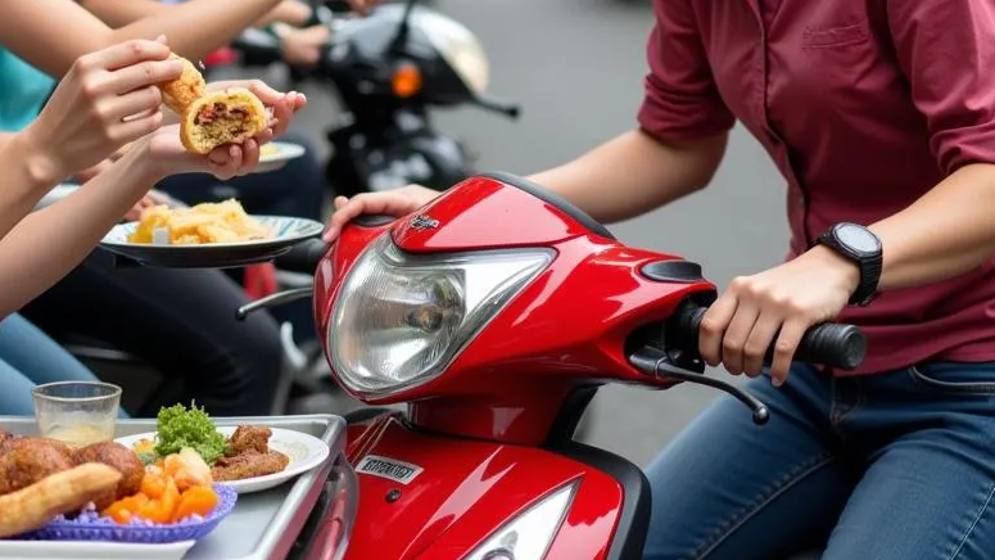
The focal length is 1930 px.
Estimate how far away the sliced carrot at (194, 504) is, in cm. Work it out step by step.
Opposite edges: (177, 501), (219, 501)
Actual size ≈ 4.0 cm
Apparent size = 219 - 177 = 42 px
Distance = focal length * actual size / apparent size = 1930 * 4.0 / 42 = 183.8 cm
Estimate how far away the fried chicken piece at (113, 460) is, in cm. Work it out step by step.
Opposite edges: (79, 447), (132, 495)
Actual size ≈ 7.2 cm
Apparent size = sqrt((132 - 79)^2 + (495 - 447)^2) = 72 px
Distance = focal length * actual size / apparent size = 1930 * 7.2 / 72 = 193.0 cm
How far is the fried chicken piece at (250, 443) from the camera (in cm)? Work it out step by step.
Opposite edges: (227, 441), (271, 436)
Actual size ≈ 4.9 cm
Apparent size = sqrt((271 - 227)^2 + (441 - 436)^2) = 44 px
Distance = focal length * actual size / apparent size = 1930 * 4.9 / 44 = 214.9 cm
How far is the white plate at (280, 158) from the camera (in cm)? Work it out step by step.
Opposite edges: (248, 172), (304, 146)
Actual size ≈ 11.8 cm
Apparent size = sqrt((304 - 248)^2 + (172 - 146)^2) = 62 px
Distance = focal length * actual size / apparent size = 1930 * 11.8 / 62 = 367.3 cm
